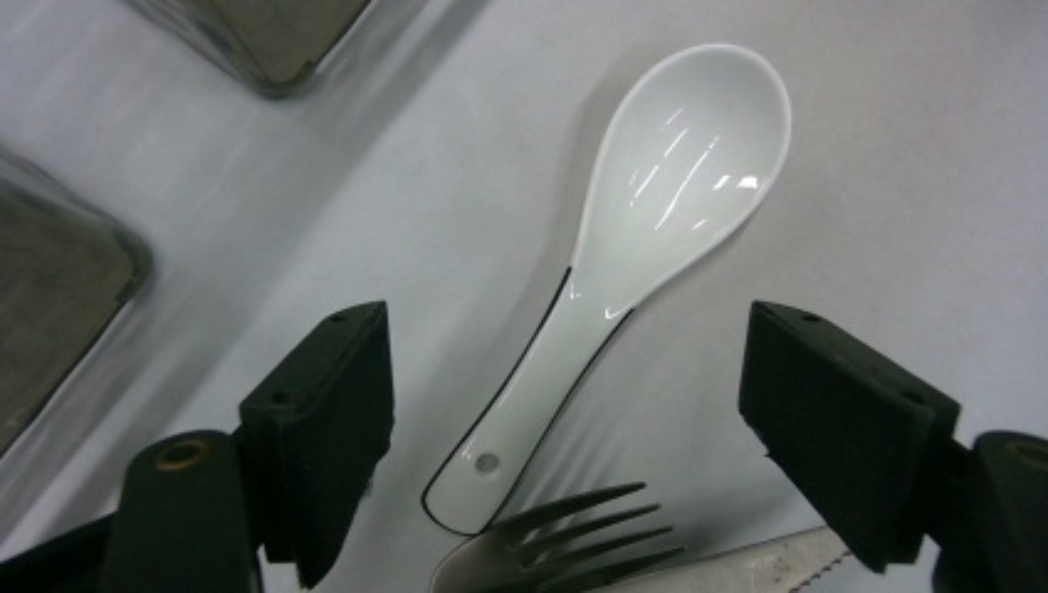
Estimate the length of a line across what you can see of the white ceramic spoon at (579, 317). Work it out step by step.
Real size ≈ 13.5 cm
Edge pixels: (443, 522), (755, 56)
Size in the image = √((755 - 443)² + (522 - 56)²) = 561 px
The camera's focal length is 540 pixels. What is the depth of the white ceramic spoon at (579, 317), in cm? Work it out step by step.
Distance = focal length · real size / size in the image = 540 · 13.5 / 561 = 13.0 cm
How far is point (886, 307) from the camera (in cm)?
14.8
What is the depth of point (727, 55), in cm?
12.7
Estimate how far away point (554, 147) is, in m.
0.14
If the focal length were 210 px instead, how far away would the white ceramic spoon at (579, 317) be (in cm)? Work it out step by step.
Distance = focal length · real size / size in the image = 210 · 13.5 / 561 = 5.1 cm
